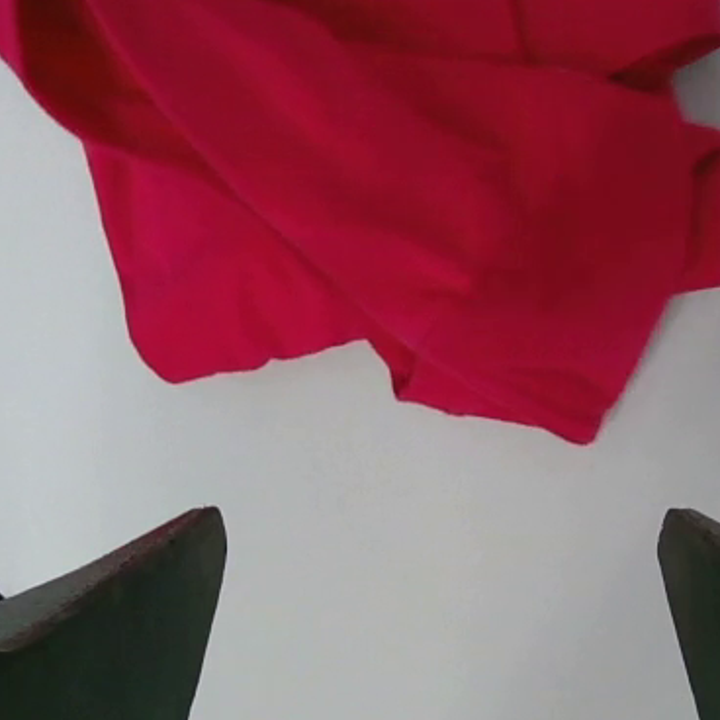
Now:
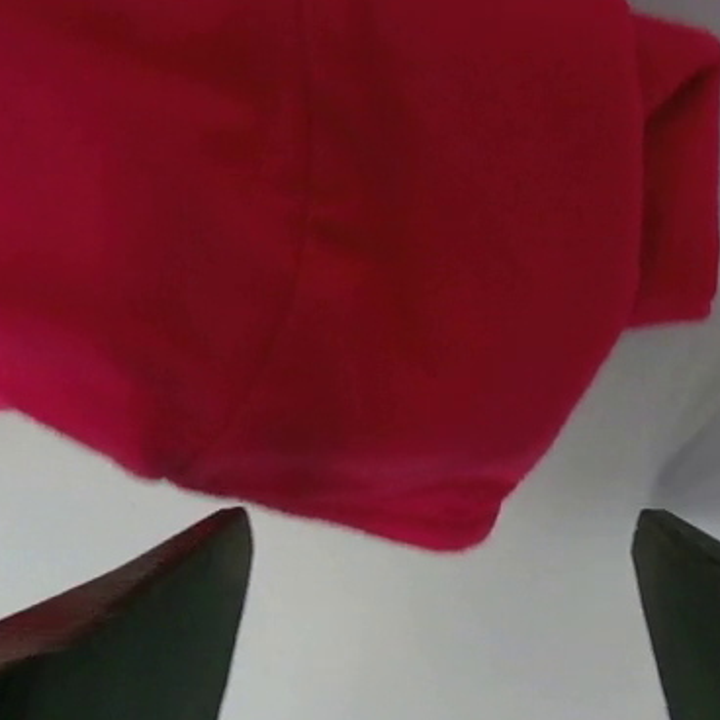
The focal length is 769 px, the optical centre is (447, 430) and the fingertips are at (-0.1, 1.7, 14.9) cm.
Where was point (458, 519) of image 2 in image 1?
[579, 413]
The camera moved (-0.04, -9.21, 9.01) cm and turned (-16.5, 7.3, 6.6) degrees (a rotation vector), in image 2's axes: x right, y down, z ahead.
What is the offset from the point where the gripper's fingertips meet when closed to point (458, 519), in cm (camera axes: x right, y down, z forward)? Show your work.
Match in image 1: (579, 413)
Lens distortion: small
With the camera's turn undone = (579, 413) rotated by (16.5, -7.3, -6.6) degrees = (467, 175)
Parallax in y = 175 - 519 = -344 px
Pixels from centre = 175 - 430 = -255 px
Depth = (focal length * move down - pixels from centre * move ahead) / parallax = (769 * (-9.21) - (-255) * 9.01) / (-344) = (-7082.49 - (-2297.55)) / (-344) = -4784.94 / (-344) = 13.9 cm
Right of the camera = (x - centre x) * depth / focal length = (458 - 447) * 13.9 / 769 = 0.2 cm
Down from the camera = (y - centre y) * depth / focal length = (519 - 430) * 13.9 / 769 = 1.6 cm
From the fingertips = (right, down, depth) - fingertips = (0.2, 1.6, 13.9) - (-0.1, 1.7, 14.9) = (0.3, -0.1, -1.0) cm
If I closed now, would that point be between the fingertips? yes
